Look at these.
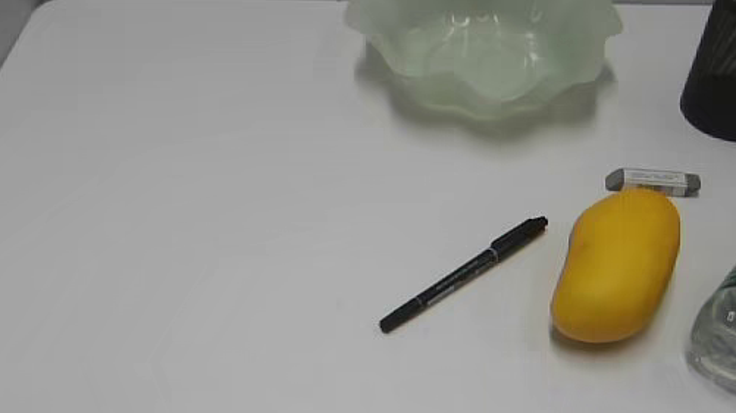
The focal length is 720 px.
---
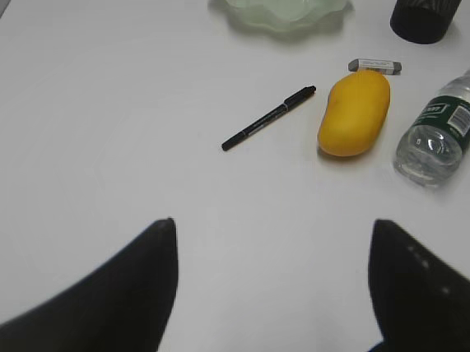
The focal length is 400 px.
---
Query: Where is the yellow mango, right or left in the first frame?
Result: Right
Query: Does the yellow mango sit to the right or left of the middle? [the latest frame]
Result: Right
